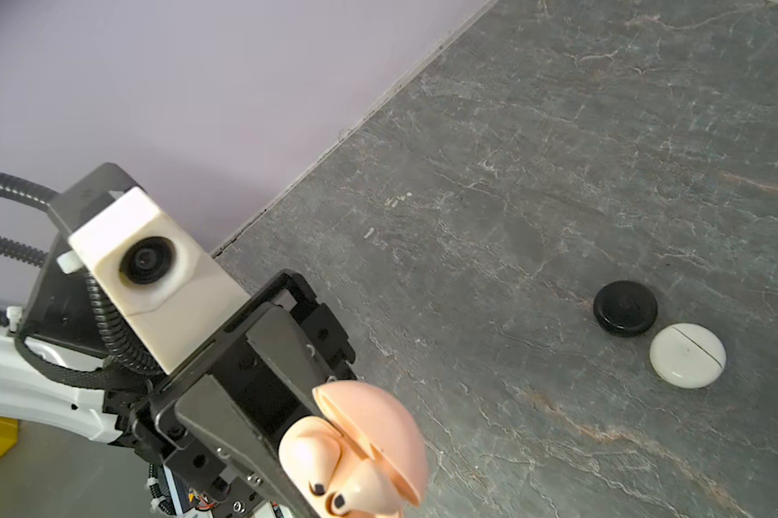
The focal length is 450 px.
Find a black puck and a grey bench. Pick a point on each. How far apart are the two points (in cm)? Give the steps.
Black puck: at (626, 308), depth: about 40.0 cm
Grey bench: at (684, 118), depth: about 46.8 cm
Gap in the image plane: about 20.8 cm
Depth gap = 46.8 - 40.0 = 6.8 cm
Straight-line distance = sqrt(gap in the image plane^2 + depth gap^2) = sqrt(20.8^2 + 6.8^2) = 21.9 cm
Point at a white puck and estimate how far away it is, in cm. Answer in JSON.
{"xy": [686, 354], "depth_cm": 36.3}
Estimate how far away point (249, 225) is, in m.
0.734
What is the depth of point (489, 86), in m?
0.600
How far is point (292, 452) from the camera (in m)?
0.146
